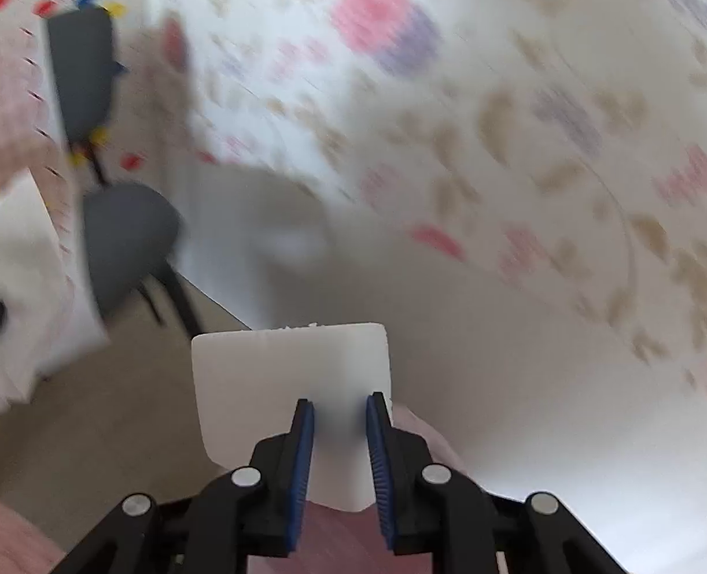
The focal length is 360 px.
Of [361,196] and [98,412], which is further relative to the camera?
[98,412]

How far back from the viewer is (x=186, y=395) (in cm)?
67.6

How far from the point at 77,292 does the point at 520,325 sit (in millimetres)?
452

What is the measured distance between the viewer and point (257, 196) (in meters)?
0.596

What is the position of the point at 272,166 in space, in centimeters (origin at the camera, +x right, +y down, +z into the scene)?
(-12.8, -19.6, 54.0)

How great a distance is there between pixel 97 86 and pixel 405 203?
0.515 meters

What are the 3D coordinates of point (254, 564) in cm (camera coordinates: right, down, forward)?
(-9.8, 27.5, 26.6)

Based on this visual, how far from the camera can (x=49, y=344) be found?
196mm

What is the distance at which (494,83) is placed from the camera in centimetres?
28.8

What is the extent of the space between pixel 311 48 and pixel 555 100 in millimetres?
304

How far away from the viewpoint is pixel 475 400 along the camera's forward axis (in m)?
0.482

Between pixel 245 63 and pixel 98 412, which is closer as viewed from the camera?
pixel 245 63

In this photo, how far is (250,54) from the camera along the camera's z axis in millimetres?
454

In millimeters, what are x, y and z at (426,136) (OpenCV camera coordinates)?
(80, -167, 363)

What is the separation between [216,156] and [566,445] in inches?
30.39

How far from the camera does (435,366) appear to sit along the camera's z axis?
0.507 meters

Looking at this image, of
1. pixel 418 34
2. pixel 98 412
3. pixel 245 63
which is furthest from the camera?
pixel 98 412

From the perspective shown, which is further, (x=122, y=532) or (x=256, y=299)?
(x=256, y=299)

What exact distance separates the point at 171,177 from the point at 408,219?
2.138 feet

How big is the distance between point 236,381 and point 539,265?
32.6 cm

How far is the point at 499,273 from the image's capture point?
0.380 m

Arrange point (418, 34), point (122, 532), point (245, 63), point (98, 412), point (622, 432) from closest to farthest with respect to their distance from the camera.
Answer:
point (122, 532)
point (418, 34)
point (622, 432)
point (245, 63)
point (98, 412)

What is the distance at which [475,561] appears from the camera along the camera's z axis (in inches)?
1.80
